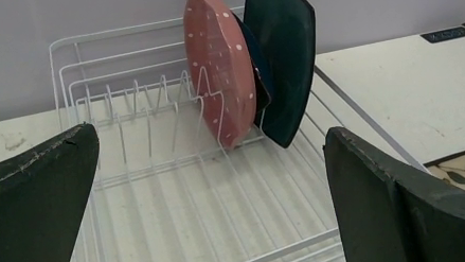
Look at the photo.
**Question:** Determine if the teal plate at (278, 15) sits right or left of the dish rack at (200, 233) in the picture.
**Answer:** Right

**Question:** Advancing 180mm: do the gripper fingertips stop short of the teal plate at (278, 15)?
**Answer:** Yes

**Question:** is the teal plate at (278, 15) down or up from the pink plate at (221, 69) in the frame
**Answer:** Up

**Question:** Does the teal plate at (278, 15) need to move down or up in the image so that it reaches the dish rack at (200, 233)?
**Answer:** Down

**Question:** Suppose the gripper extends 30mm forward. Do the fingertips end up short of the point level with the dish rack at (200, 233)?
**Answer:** Yes

